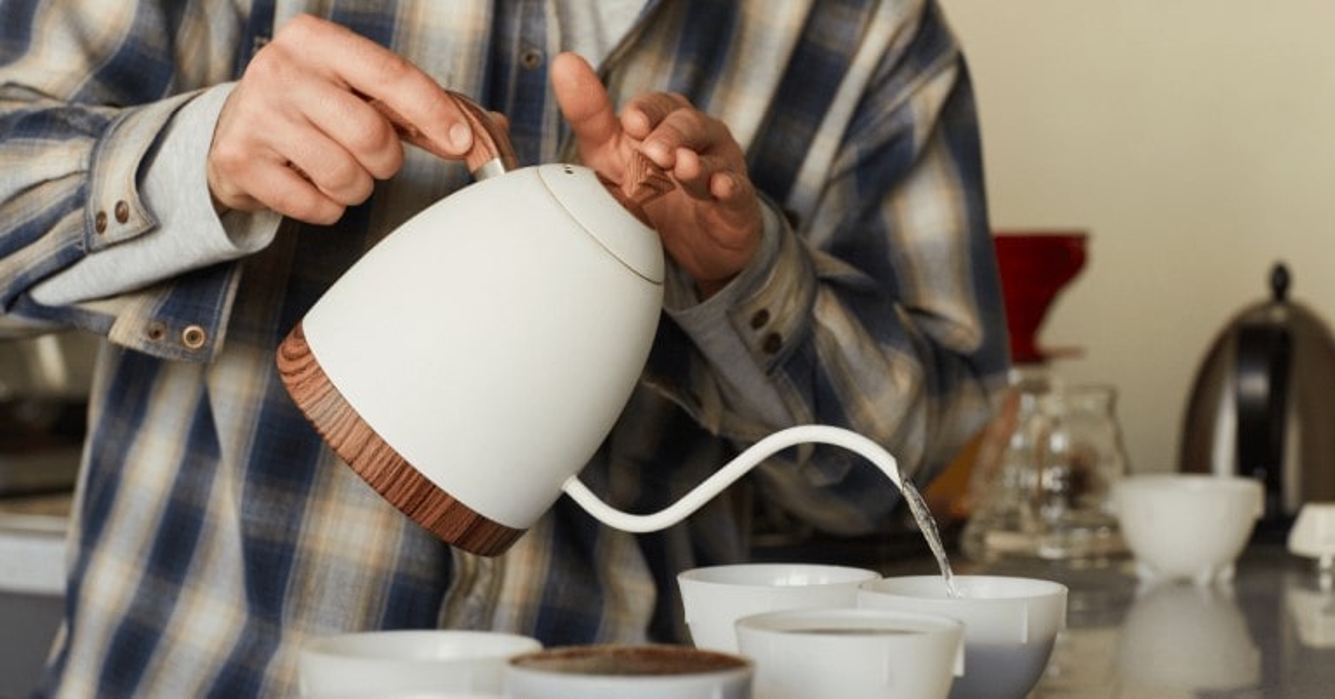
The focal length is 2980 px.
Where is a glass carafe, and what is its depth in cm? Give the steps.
Location: (1049, 475)
Endpoints: (1022, 557), (1078, 385)
Span in pixels = sqrt((1078 - 1022)**2 + (557 - 385)**2) = 181 px
Real span ~ 13.4 cm
Distance = focal length * real span / span in pixels = 2980 * 13.4 / 181 = 220.6 cm
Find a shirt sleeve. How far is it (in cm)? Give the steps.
Location: (172, 218)
Endpoints: (63, 305), (232, 84)
Span in pixels = sqrt((232 - 63)**2 + (305 - 84)**2) = 278 px
Real span ~ 13.3 cm
Distance = focal length * real span / span in pixels = 2980 * 13.3 / 278 = 142.6 cm
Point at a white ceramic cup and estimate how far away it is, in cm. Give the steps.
Location: (760, 595)
Endpoints: (685, 609), (876, 574)
Span in pixels = sqrt((876 - 685)**2 + (609 - 574)**2) = 194 px
Real span ~ 8.3 cm
Distance = focal length * real span / span in pixels = 2980 * 8.3 / 194 = 127.5 cm
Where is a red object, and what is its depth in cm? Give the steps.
Location: (1035, 282)
Endpoints: (1016, 362), (1047, 232)
Span in pixels = sqrt((1047 - 1016)**2 + (362 - 232)**2) = 134 px
Real span ~ 10.5 cm
Distance = focal length * real span / span in pixels = 2980 * 10.5 / 134 = 233.5 cm
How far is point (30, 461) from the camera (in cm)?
267.2
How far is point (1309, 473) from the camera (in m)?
2.278
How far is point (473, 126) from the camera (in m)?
1.308
